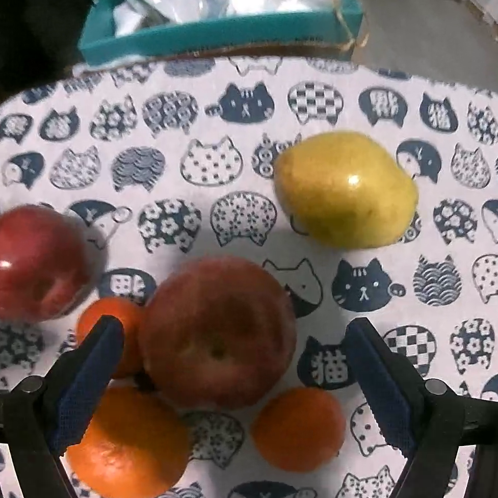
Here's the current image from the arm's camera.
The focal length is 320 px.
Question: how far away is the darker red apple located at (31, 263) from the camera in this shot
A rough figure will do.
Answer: The range from the camera to the darker red apple located at (31, 263) is 5 in.

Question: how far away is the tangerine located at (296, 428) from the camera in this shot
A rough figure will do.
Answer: The range from the camera to the tangerine located at (296, 428) is 5 in.

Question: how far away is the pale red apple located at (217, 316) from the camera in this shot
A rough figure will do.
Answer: The range from the camera to the pale red apple located at (217, 316) is 5 in.

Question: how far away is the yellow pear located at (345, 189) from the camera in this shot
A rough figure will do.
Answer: The range from the camera to the yellow pear located at (345, 189) is 6 in.

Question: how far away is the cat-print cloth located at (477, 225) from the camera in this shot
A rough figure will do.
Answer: The range from the camera to the cat-print cloth located at (477, 225) is 7 in.

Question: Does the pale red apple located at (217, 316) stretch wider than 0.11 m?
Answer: nope

